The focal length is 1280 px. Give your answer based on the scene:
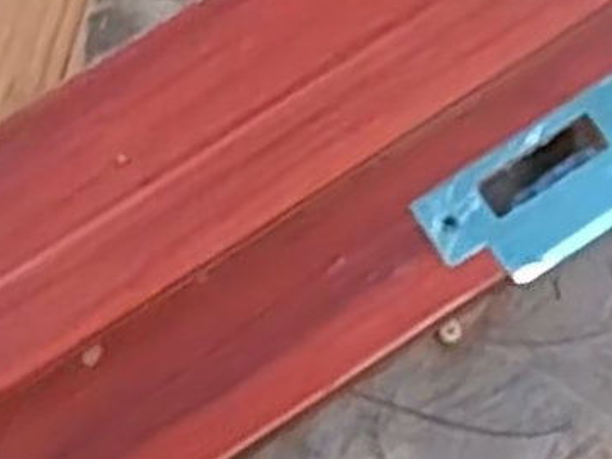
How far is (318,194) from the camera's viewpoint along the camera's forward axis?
39.7cm

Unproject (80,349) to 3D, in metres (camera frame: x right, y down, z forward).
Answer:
(-0.067, 0.035, 0.396)

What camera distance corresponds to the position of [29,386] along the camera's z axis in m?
0.397

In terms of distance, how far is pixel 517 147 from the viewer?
1.301 feet

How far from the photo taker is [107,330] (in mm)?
397

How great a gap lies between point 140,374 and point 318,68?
0.355 ft

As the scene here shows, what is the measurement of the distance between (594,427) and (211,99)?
16.3cm

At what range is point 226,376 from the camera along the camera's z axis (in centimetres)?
39.4

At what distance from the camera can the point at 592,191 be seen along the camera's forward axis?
0.393 meters

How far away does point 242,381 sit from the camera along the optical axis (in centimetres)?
39.4

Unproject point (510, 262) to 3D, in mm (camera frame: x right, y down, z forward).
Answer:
(63, 10, 389)

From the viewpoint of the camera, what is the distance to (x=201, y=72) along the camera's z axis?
0.409 m

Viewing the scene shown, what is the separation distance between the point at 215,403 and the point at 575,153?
13.4 cm

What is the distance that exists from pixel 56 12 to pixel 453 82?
0.159m

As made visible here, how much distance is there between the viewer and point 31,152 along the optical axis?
416 mm

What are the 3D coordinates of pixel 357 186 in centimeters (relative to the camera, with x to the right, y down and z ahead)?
(1.6, -1.4, 39.7)

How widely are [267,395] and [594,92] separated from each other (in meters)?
0.138
